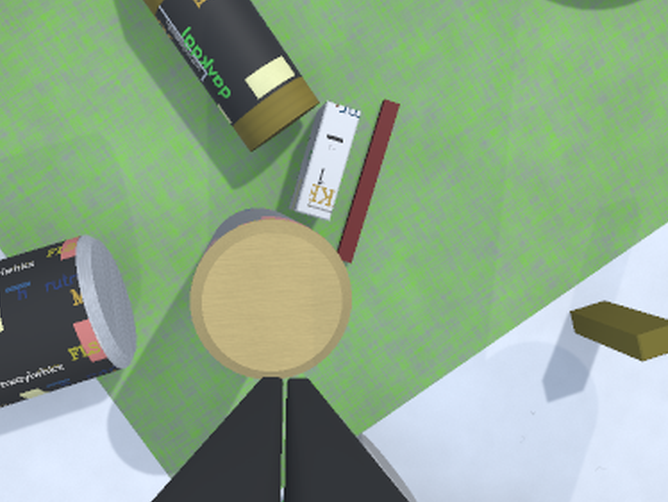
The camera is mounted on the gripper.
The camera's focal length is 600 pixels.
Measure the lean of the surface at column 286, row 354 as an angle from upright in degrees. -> 90
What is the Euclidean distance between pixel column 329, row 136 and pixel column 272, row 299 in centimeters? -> 12
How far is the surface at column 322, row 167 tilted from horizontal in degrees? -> 0
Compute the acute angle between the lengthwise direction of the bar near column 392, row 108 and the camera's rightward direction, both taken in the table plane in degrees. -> 73
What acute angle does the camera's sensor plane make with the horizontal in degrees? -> 11
